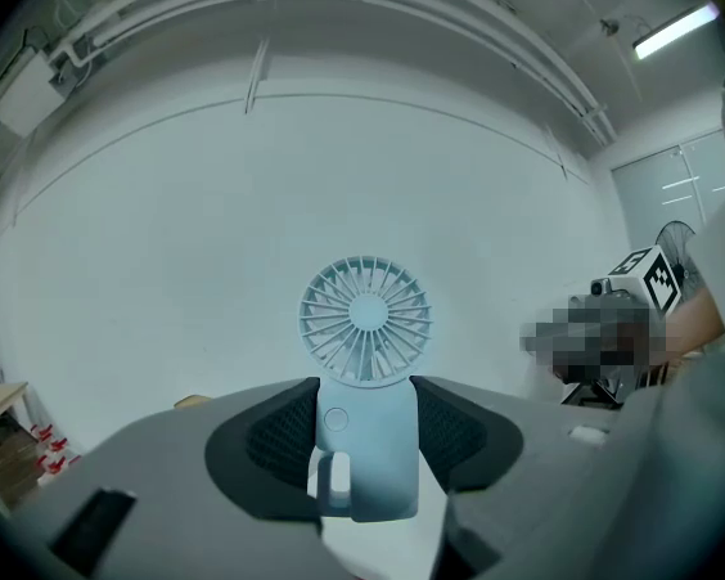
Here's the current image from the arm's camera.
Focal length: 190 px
farther from lens, the spot at pixel <527, 260> or the spot at pixel <194, 287>:
spot at pixel <527, 260>
range the spot at pixel <194, 287> to the spot at pixel <346, 116> (centimeters):
103.0
viewer distance to the spot at pixel <476, 157> (centimeters):
91.2
less depth (the spot at pixel <225, 362> vs the spot at pixel <346, 116>):
spot at pixel <225, 362>
camera range to the spot at pixel <499, 161> (centimeters):
96.1
3D distance between the spot at pixel <225, 362> and the spot at pixel <476, 157> (centimeters):
163.2
depth to the spot at pixel <492, 148> (centimeters):
95.7
